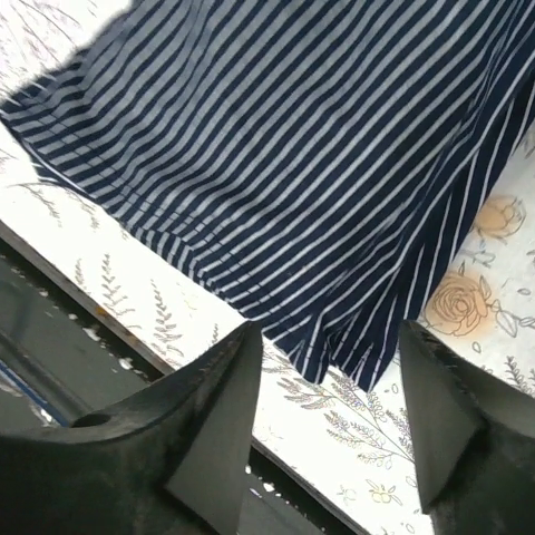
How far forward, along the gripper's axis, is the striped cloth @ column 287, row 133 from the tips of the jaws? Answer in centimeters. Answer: 9.9 cm
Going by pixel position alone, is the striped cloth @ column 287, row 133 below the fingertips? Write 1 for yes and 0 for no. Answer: 0
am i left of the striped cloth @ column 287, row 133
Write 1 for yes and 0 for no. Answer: 0
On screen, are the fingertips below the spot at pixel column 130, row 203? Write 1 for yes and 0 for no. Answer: 1
